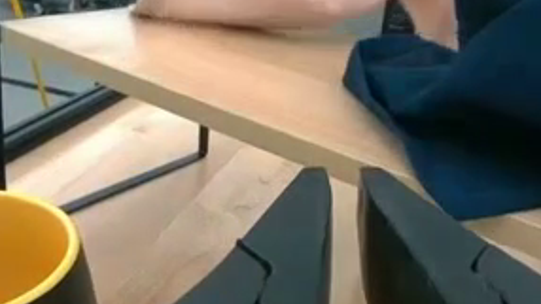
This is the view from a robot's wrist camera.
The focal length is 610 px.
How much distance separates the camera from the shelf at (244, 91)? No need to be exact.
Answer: 32 cm
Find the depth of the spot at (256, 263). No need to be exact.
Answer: 7 cm
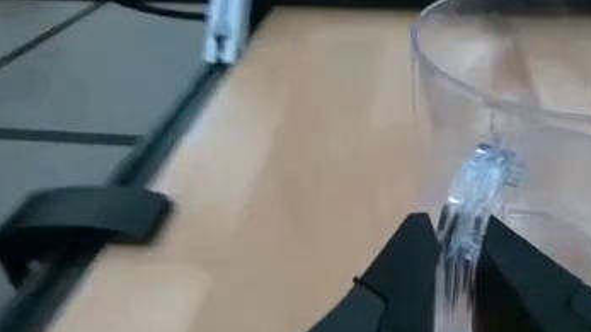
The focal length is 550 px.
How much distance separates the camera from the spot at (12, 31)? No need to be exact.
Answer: 286 cm
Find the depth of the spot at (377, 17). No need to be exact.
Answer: 41 cm
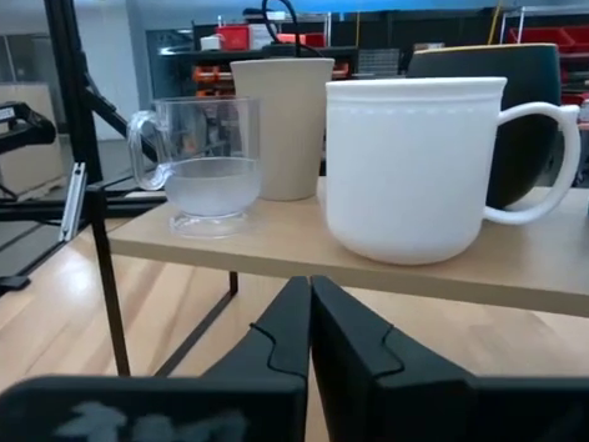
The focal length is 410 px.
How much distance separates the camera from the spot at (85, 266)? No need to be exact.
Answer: 55 cm
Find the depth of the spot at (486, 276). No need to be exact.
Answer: 20 cm
